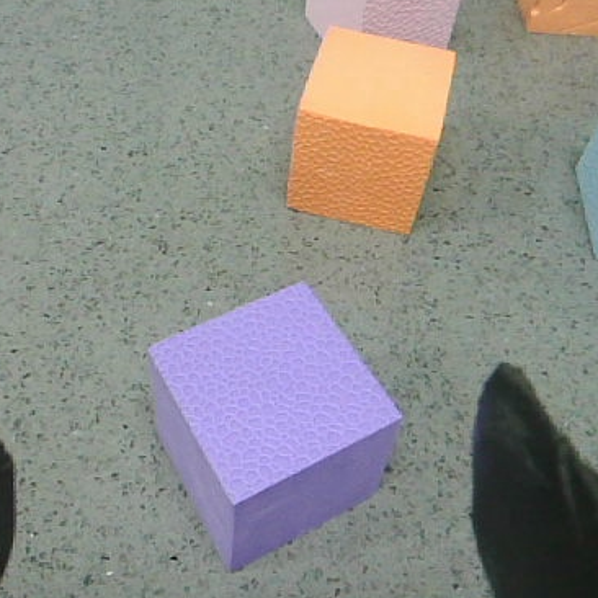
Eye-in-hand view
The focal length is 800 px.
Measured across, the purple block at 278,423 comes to seven centimetres.
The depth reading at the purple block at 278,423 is twenty-four centimetres.
